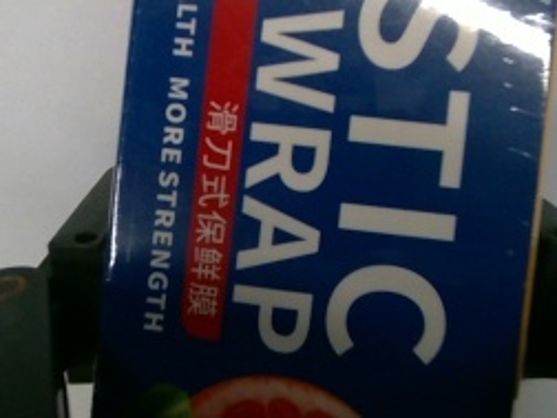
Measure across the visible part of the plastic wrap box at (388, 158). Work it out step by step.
Real size: about 5.1 cm
Opposite edges: (119, 130), (539, 174)
Size in pixels = sqrt((539 - 119)^2 + (174 - 130)^2) = 422 px
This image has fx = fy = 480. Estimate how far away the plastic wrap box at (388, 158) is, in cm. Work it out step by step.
Depth = focal length * real size / size in pixels = 480 * 5.1 / 422 = 5.8 cm
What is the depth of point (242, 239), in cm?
6.1
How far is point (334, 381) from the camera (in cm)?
6.1
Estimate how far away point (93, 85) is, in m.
0.12
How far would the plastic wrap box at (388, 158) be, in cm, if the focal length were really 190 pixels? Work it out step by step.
Depth = focal length * real size / size in pixels = 190 * 5.1 / 422 = 2.3 cm
